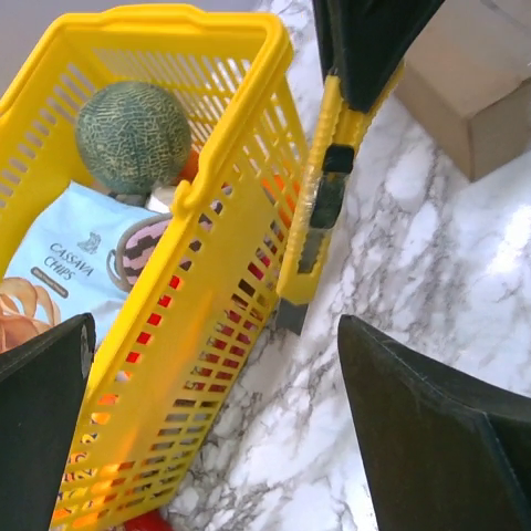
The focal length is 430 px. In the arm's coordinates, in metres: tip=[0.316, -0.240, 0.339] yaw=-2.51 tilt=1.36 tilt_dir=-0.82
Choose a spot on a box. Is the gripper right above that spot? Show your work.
Box: pixel (491, 82)
Where the gripper would land: (383, 423)
Error right in the image ≈ 0.145 m
Error up in the image ≈ 0.247 m
Image right, in the arm's axes = (cos(yaw), sin(yaw)) = (cos(-2.51), sin(-2.51)) = (-0.807, -0.590)
Image up, in the arm's axes = (-sin(yaw), cos(yaw)) = (0.590, -0.807)
Move = error right * image right + error up * image up = 0.145 * (-0.807, -0.590) + 0.247 * (0.590, -0.807) = (0.029, -0.285) m
New position = tip + move = (0.316, -0.240) + (0.029, -0.285) = (0.345, -0.525) m
Length of the move = sqrt(0.029^2 + (-0.285)^2) = 0.286 m
Lined up (within 0.02 m)? 0.286 >= 0.02, so no
